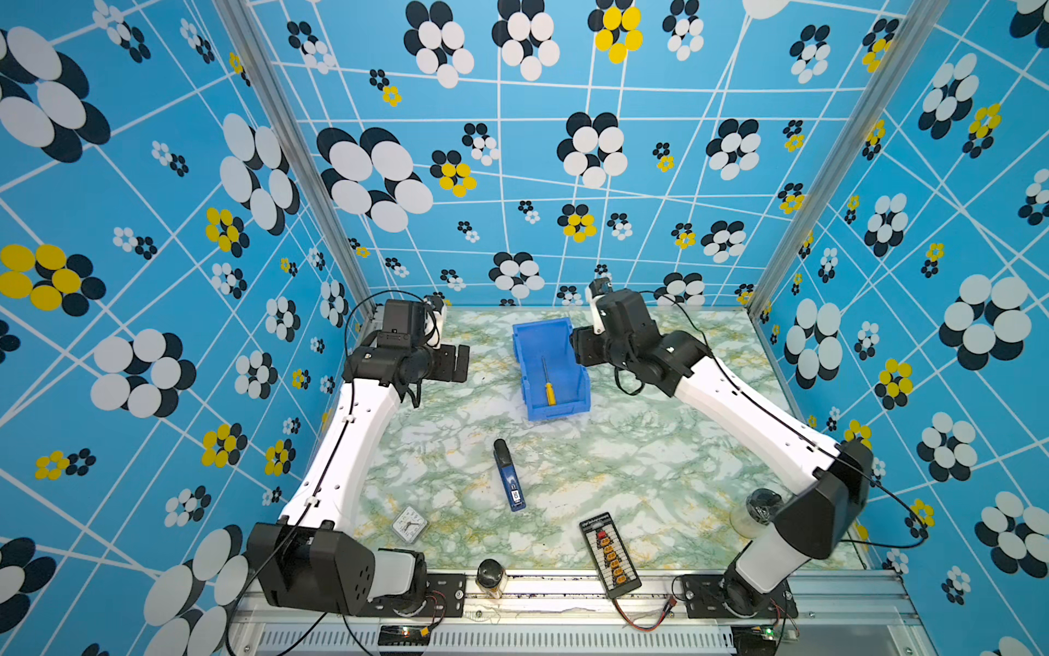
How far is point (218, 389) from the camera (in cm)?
69.0
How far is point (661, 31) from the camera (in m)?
0.744
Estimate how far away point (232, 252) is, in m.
0.722
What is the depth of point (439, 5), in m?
0.712
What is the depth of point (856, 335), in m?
0.864
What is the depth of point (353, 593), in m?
0.430
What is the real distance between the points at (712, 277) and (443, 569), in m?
1.021
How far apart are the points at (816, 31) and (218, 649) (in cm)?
153.4
